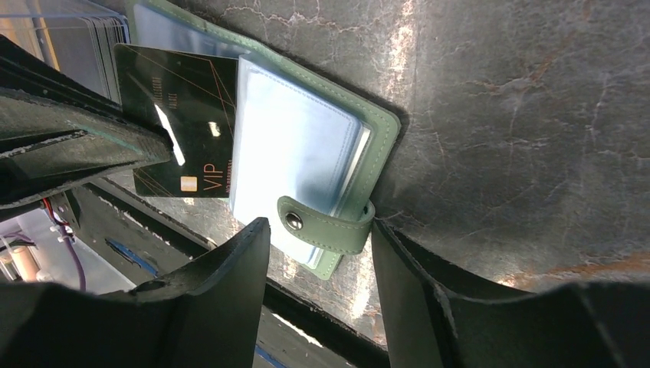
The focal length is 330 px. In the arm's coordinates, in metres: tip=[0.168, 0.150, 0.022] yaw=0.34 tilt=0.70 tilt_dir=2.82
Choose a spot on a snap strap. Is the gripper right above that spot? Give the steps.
Snap strap: at (341, 231)
Spot straight below the gripper: (320, 223)
Offset right in the picture ≈ 0.012 m
Offset up in the picture ≈ 0.002 m
Picture right, in the arm's axes = (cos(yaw), sin(yaw)) = (cos(0.34), sin(0.34)) = (0.943, 0.333)
Picture up, in the arm's axes = (-sin(yaw), cos(yaw)) = (-0.333, 0.943)
Move = offset right × picture right + offset up × picture up = 0.012 × (0.943, 0.333) + 0.002 × (-0.333, 0.943) = (0.011, 0.006) m
Goal = tip + move = (0.168, 0.150) + (0.011, 0.006) = (0.179, 0.156) m
Distance to move = √(0.011² + 0.006²) = 0.013 m
Lined up (within 0.02 m)? 0.013 < 0.02, so yes
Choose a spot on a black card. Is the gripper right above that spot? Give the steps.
Black card: at (192, 107)
Spot straight below the gripper: (320, 223)
Offset right in the picture ≈ -0.069 m
Offset up in the picture ≈ 0.045 m
Picture right, in the arm's axes = (cos(yaw), sin(yaw)) = (cos(0.34), sin(0.34)) = (0.943, 0.333)
Picture up, in the arm's axes = (-sin(yaw), cos(yaw)) = (-0.333, 0.943)
Move = offset right × picture right + offset up × picture up = -0.069 × (0.943, 0.333) + 0.045 × (-0.333, 0.943) = (-0.080, 0.019) m
Goal = tip + move = (0.168, 0.150) + (-0.080, 0.019) = (0.088, 0.169) m
Distance to move = √((-0.080)² + 0.019²) = 0.082 m
Lined up (within 0.02 m)? 0.082 ≥ 0.02, so no
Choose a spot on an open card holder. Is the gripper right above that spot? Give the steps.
Open card holder: at (384, 130)
Spot straight below the gripper: (320, 223)
Offset right in the picture ≈ 0.020 m
Offset up in the picture ≈ 0.043 m
Picture right, in the arm's axes = (cos(yaw), sin(yaw)) = (cos(0.34), sin(0.34)) = (0.943, 0.333)
Picture up, in the arm's axes = (-sin(yaw), cos(yaw)) = (-0.333, 0.943)
Move = offset right × picture right + offset up × picture up = 0.020 × (0.943, 0.333) + 0.043 × (-0.333, 0.943) = (0.005, 0.047) m
Goal = tip + move = (0.168, 0.150) + (0.005, 0.047) = (0.173, 0.197) m
Distance to move = √(0.005² + 0.047²) = 0.047 m
Lined up (within 0.02 m)? 0.047 ≥ 0.02, so no
